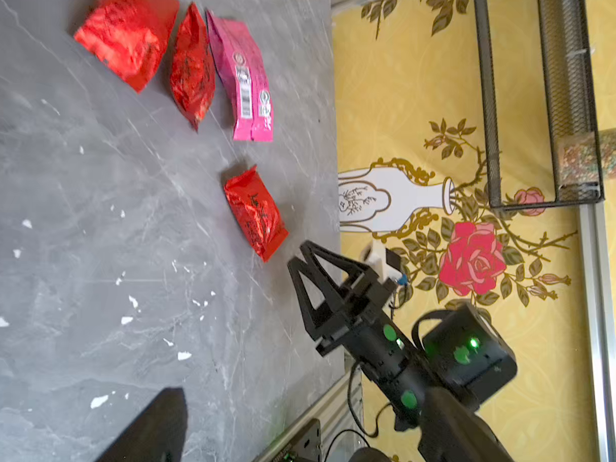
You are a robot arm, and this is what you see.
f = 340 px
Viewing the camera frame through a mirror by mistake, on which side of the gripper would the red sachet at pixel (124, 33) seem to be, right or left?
right
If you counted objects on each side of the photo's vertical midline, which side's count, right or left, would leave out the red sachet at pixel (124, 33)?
right
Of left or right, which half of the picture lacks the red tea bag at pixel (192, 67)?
right
